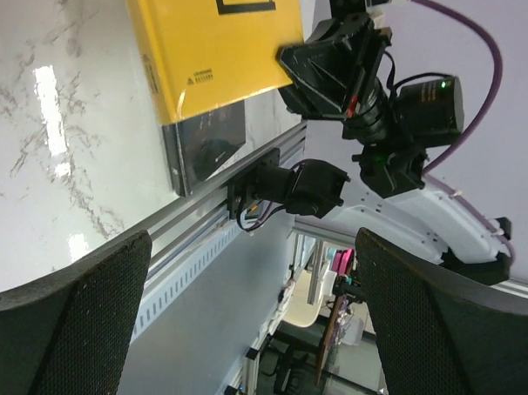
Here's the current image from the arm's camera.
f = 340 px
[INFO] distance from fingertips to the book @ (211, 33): 13.1 centimeters.
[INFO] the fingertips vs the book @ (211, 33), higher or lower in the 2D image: Lower.
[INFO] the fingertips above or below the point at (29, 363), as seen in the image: Above.
